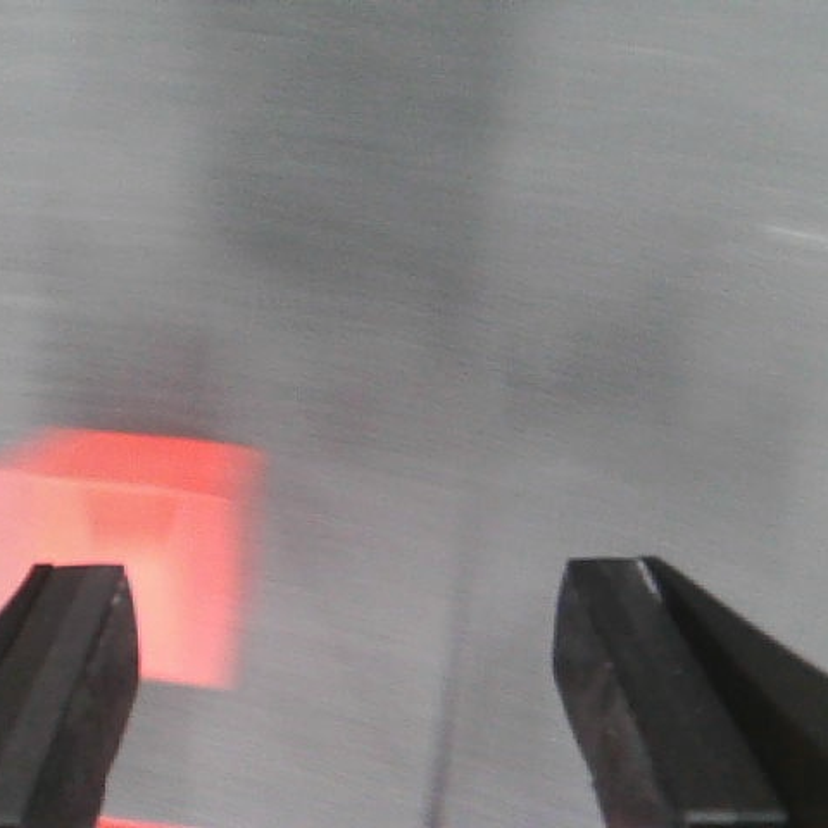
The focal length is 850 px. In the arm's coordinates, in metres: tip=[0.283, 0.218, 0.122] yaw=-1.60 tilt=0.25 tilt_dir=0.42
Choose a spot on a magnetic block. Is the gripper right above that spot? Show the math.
Magnetic block: pixel (159, 508)
Where the gripper would land: (366, 466)
Gap right in the image ≈ -0.040 m
Gap up in the image ≈ -0.003 m
Image right, in the arm's axes = (cos(yaw), sin(yaw)) = (cos(-1.60), sin(-1.60)) = (-0.029, -1.000)
Image up, in the arm's axes = (-sin(yaw), cos(yaw)) = (1.000, -0.029)
Move = gap right × image right + gap up × image up = -0.040 × (-0.029, -1.000) + (-0.003) × (1.000, -0.029) = (-0.002, 0.040) m
Goal = tip + move = (0.283, 0.218) + (-0.002, 0.040) = (0.281, 0.258) m
Distance to move = √((-0.002)² + 0.040²) = 0.040 m
Lined up (within 0.02 m)? 0.040 ≥ 0.02, so no
